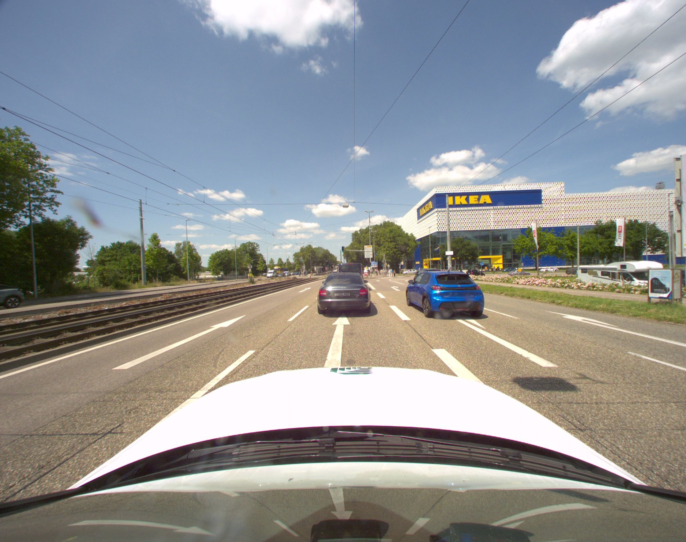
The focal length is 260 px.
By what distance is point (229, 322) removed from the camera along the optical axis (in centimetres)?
787

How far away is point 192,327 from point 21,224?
94.9 ft

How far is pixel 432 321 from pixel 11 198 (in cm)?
3280

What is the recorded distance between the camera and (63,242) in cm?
2430

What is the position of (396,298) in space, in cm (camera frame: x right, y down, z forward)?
(250, 147, 1304)

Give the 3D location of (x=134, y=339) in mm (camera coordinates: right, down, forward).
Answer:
(-4918, 1601, 5928)

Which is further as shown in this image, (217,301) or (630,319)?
(217,301)

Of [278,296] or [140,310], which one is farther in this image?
[278,296]

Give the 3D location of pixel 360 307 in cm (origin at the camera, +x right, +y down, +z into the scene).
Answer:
(41, 119, 825)

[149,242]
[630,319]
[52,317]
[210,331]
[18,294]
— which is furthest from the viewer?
[149,242]

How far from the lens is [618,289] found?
13077mm

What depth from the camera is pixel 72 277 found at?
30.4 meters

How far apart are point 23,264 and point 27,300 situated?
986 centimetres

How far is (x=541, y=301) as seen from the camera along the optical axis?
441 inches

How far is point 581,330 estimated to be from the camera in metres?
6.14

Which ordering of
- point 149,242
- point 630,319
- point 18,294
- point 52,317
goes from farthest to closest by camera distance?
1. point 149,242
2. point 18,294
3. point 52,317
4. point 630,319

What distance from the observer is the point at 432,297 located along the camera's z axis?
745 cm

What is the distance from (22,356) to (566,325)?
1247 centimetres

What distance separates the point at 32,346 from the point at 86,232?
95.2 ft

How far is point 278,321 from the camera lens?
7.68 metres

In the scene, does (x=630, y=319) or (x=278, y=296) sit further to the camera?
(x=278, y=296)

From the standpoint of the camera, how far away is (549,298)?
1117 centimetres

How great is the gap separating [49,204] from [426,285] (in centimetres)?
3036
